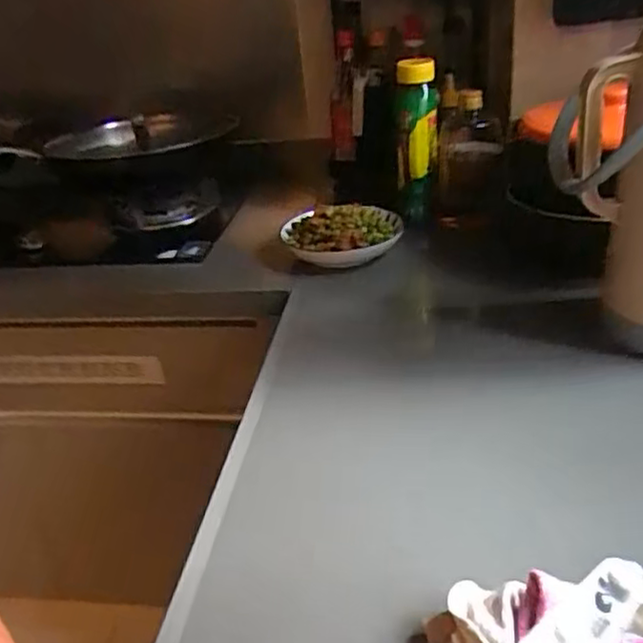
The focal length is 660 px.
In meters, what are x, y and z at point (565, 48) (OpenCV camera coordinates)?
(0.356, -0.399, 0.971)

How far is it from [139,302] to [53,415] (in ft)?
0.91

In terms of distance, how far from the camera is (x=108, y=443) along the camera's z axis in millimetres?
1093

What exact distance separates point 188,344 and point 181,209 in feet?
0.95

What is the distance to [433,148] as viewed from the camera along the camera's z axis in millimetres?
1007

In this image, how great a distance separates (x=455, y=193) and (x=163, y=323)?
496 mm

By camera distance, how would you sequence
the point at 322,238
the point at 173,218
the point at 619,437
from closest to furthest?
the point at 619,437
the point at 322,238
the point at 173,218

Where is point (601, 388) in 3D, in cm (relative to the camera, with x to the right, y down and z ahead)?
(28.7, 6.9, 68.2)

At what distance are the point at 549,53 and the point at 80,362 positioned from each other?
84.1 cm

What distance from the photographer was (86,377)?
1029 millimetres

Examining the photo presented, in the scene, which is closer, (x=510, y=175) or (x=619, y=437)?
(x=619, y=437)

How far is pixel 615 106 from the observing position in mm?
800

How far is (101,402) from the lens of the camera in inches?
42.18

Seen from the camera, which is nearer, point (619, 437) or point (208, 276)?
point (619, 437)

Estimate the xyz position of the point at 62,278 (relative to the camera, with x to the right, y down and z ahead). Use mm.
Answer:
(-393, -66, 1009)

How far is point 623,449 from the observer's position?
68.4 centimetres

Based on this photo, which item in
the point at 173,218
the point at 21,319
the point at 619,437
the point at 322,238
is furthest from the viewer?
the point at 173,218

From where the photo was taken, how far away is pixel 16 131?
1216 mm

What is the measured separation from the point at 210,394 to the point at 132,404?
137 millimetres

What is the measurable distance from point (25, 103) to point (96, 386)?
51.4 centimetres

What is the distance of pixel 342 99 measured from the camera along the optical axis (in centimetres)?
117.7

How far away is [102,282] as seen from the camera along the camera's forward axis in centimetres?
98.9

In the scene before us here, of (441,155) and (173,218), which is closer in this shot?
(441,155)
